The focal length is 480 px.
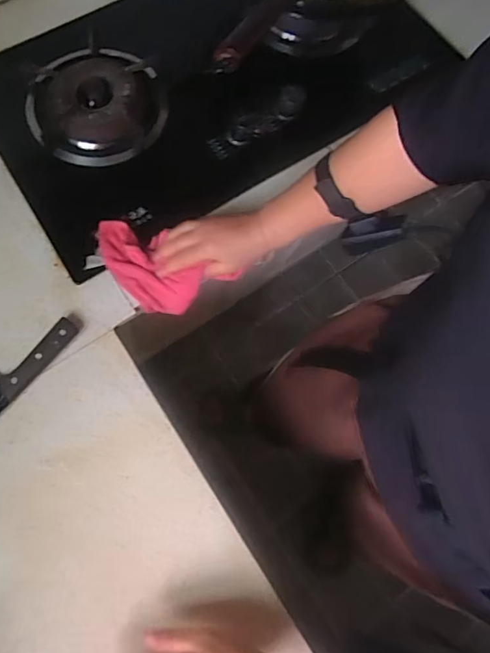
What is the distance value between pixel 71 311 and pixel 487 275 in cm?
49.0

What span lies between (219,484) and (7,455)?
2.636 ft

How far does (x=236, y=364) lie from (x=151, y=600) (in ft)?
3.036

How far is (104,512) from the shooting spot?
572 mm

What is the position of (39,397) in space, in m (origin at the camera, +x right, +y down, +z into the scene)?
(-0.264, 0.085, 0.576)

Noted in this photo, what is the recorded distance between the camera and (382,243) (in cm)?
55.6

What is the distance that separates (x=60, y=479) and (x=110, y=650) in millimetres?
181

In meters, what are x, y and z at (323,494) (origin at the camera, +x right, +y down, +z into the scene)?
(0.174, 0.405, 1.331)

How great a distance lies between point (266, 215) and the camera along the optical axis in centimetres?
58.3

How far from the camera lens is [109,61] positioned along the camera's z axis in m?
0.658

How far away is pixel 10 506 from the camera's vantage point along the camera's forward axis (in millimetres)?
550

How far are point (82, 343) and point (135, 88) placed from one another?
0.374 metres

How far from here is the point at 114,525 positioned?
572 millimetres

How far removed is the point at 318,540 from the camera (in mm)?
1308

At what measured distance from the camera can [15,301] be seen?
0.596 m

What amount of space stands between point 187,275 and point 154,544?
1.045 ft

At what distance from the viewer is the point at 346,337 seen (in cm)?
56.5

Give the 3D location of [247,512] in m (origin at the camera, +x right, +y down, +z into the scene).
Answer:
(-0.016, 0.451, 1.296)
